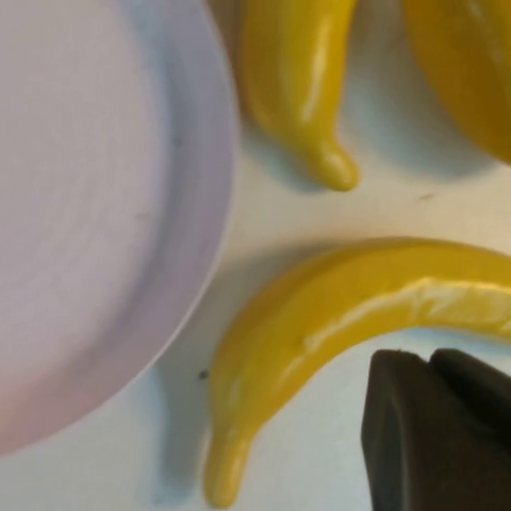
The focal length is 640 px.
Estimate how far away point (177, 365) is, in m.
0.231
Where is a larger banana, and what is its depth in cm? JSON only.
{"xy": [366, 290], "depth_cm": 20.6}
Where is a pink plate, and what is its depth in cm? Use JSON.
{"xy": [37, 153], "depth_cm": 22.0}
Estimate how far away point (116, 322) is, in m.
0.222
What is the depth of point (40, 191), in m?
0.220
